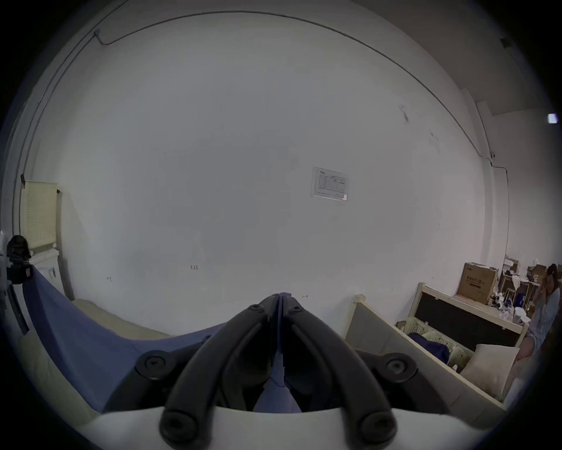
Operator: What's the depth to the point at <222, 168>, in inches?
Robot: Estimated at 29.2 inches.
Operator: Check which of the point at <351, 215> and the point at <192, 280> is farther from the camera.
Robot: The point at <351, 215>, by depth.
Operator: Can you tell how far the point at <269, 211> is from the camera, in inches?
Robot: Close to 31.7 inches.
